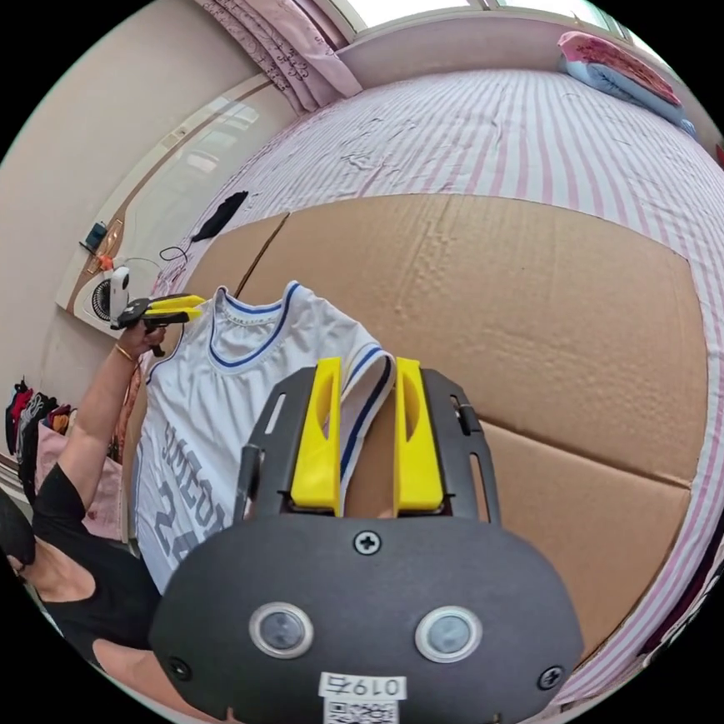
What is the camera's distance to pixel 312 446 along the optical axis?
2.87 inches

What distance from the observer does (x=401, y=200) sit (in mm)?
261

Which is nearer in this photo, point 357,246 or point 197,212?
point 357,246

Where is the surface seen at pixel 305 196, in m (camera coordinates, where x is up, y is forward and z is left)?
(0.392, 0.468, 0.137)

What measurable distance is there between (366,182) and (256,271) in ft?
0.871

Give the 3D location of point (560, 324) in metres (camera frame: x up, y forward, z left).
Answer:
(0.029, 0.140, -0.152)

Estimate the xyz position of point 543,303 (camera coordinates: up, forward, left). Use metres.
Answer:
(0.047, 0.150, -0.144)

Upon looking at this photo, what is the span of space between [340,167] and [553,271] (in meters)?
0.549

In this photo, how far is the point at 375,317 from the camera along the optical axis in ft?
0.706

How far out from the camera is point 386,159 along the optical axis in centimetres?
38.0

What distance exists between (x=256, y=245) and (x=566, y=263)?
0.498 metres

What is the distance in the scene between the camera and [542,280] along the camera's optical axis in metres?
0.154

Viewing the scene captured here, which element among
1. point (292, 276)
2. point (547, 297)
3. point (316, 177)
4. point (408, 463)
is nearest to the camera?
point (408, 463)

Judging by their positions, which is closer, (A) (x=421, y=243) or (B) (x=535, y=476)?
(B) (x=535, y=476)

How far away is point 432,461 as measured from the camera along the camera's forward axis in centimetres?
6.8

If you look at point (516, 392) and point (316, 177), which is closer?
point (516, 392)

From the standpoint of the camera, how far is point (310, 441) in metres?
0.075

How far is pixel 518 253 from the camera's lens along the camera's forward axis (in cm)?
17.1

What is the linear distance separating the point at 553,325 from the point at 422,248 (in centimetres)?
14.4

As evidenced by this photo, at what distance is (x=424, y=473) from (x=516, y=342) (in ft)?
0.462

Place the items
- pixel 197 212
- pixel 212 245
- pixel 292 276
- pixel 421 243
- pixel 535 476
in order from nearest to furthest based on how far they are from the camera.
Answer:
1. pixel 535 476
2. pixel 421 243
3. pixel 292 276
4. pixel 212 245
5. pixel 197 212

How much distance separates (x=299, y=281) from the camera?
293 millimetres

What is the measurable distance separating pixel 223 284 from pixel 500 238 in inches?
18.93
